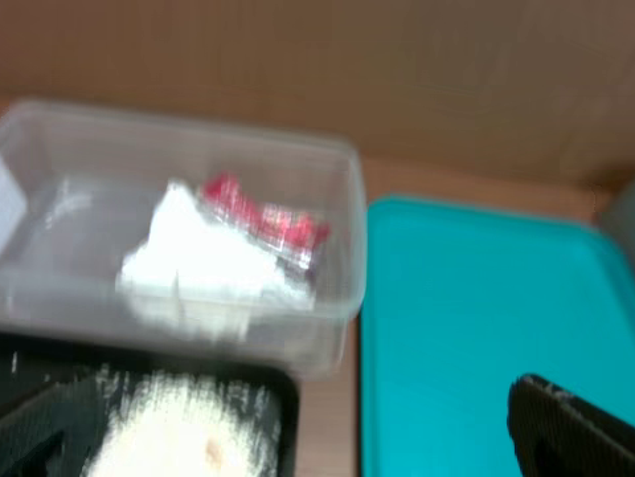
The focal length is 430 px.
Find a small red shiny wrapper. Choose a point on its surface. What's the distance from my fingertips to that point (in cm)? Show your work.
Where the fingertips would meet: pixel (302, 392), depth ≈ 9.5 cm
Small red shiny wrapper: pixel (286, 229), depth ≈ 43.2 cm
Ahead = object depth − fingertip depth = 43.2 − 9.5 = 33.7 cm
Right of the fingertips ≈ -2.0 cm
Down from the fingertips ≈ -4.4 cm
Total distance = √(ahead² + right² + down²) = √(33.7² + (-2.0)² + (-4.4)²) = 34.0 cm
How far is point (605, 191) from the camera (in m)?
0.60
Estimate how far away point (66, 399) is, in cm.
8.2
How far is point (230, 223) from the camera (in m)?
0.41
